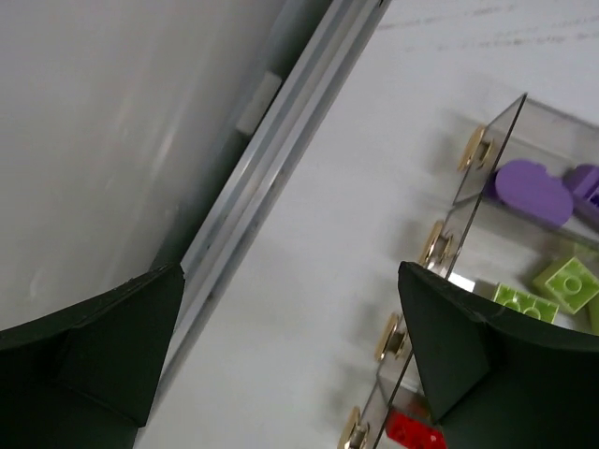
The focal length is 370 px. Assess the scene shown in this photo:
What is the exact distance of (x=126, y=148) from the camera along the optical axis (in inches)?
10.55

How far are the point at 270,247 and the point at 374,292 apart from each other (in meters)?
0.10

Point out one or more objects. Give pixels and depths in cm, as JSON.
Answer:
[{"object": "red brick", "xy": [416, 431], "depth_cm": 28.6}, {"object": "tray", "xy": [488, 177], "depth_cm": 25.6}, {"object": "aluminium rail", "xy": [280, 141], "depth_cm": 35.2}]

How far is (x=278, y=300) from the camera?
0.32m

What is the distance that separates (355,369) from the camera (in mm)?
313

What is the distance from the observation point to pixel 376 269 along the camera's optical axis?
0.32 m

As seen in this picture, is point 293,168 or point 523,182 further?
point 293,168

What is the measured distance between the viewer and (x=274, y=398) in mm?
317

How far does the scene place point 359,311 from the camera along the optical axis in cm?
31.6

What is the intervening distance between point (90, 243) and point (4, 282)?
0.201 ft

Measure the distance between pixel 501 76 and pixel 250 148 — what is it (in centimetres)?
24.1

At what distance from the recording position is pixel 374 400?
29.4 cm

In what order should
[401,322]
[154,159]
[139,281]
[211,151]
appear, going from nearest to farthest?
1. [139,281]
2. [401,322]
3. [154,159]
4. [211,151]

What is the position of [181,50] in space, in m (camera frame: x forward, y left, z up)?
(0.282, 0.094, 0.139)

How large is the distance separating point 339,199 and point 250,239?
0.09 metres

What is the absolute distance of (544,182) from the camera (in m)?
0.28

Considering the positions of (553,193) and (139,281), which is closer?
(139,281)

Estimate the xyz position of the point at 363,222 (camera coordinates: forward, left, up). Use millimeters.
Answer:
(322, -54, 7)
